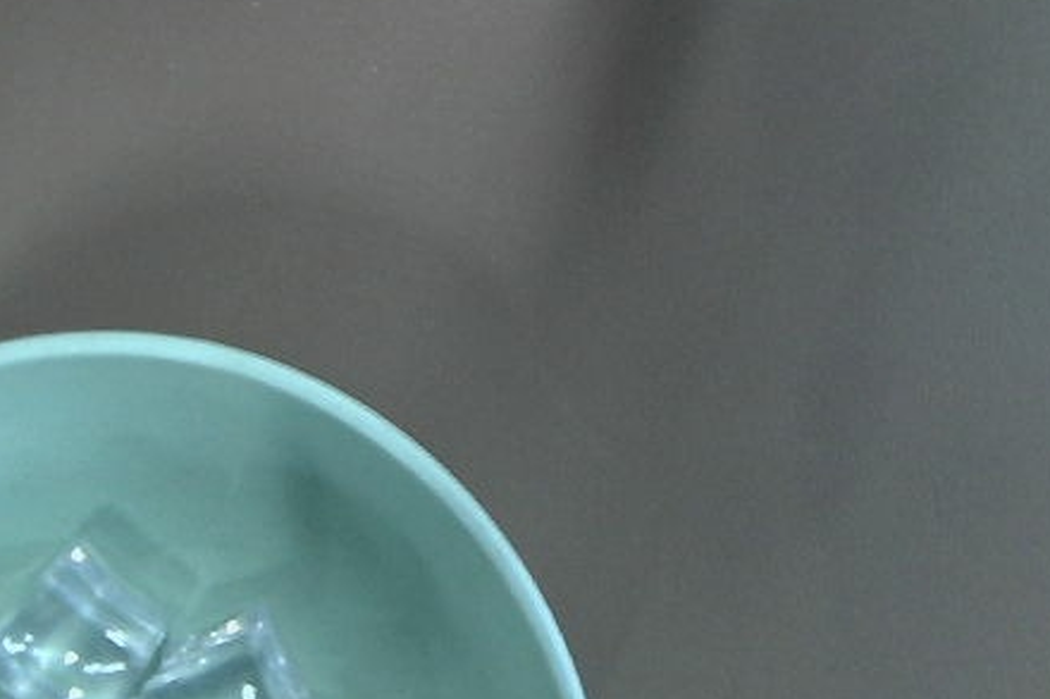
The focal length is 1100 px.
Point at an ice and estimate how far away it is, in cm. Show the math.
Position in the image: (77, 647)
Edge pixels: (27, 600), (134, 696)
Size in pixels = sqrt((134 - 27)^2 + (696 - 600)^2) = 144 px
Actual size: about 2.5 cm
Distance from the camera = focal length * actual size / size in pixels = 1100 * 2.5 / 144 = 19.1 cm
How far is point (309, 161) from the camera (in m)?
0.206
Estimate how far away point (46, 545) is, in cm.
19.3
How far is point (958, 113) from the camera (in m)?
0.205
